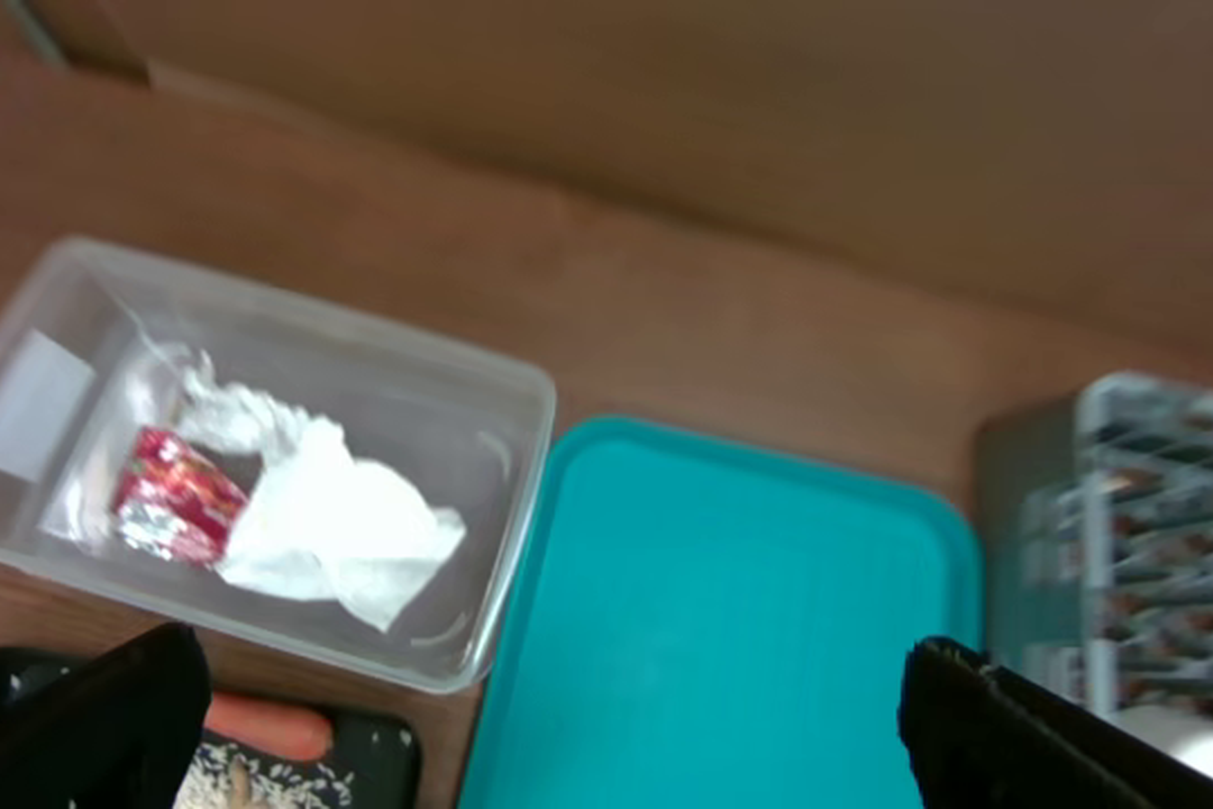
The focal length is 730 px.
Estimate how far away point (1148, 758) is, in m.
0.063
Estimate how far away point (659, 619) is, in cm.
48.1
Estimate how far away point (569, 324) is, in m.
0.553
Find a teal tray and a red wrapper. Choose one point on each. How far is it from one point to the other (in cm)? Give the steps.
Teal tray: at (742, 574), depth: about 49.4 cm
Red wrapper: at (178, 504), depth: about 45.3 cm
Difference across the image: about 36.5 cm
Depth difference = 49.4 - 45.3 = 4.1 cm
Total distance = sqrt(difference across the image^2 + depth difference^2) = sqrt(36.5^2 + 4.1^2) = 36.7 cm
